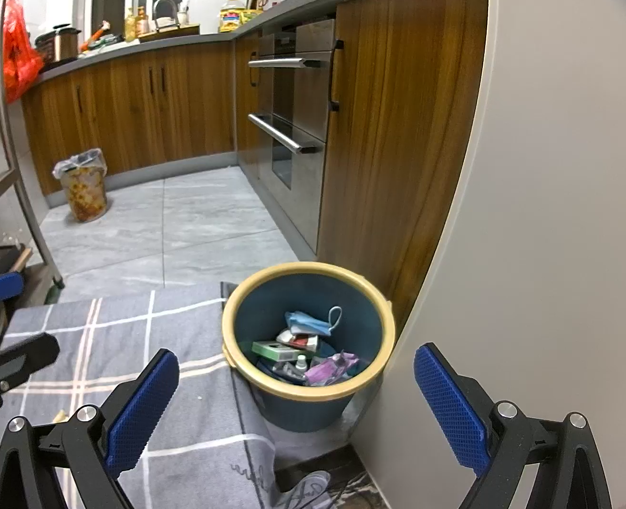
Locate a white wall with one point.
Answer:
(559, 190)

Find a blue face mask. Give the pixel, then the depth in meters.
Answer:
(308, 322), 0.546 meters

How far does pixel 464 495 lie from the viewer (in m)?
0.220

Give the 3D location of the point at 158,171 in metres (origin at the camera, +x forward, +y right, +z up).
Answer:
(1.433, -0.853, 0.475)

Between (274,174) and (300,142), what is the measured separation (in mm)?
290

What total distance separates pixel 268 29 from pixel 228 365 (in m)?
0.999

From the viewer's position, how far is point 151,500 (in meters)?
0.207

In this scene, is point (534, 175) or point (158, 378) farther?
point (534, 175)

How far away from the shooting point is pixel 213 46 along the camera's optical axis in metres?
1.163

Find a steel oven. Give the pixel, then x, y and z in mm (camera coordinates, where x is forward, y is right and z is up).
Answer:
(292, 95), at (716, -52, 434)

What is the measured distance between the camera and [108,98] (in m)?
1.060

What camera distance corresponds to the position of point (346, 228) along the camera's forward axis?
615mm

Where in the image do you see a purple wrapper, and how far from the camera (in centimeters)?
[330,367], 50.8 centimeters

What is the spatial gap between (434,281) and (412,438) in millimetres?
224

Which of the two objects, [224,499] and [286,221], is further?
[286,221]

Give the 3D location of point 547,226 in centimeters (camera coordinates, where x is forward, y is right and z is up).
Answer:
(14.0, 14.7, 2.0)

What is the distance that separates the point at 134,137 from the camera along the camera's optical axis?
1256mm

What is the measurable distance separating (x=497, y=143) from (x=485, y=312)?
0.419 feet

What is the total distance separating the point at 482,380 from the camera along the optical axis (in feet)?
0.675

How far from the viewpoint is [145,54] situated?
1.025 metres

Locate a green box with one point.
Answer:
[271, 348]

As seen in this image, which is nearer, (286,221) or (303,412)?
(303,412)
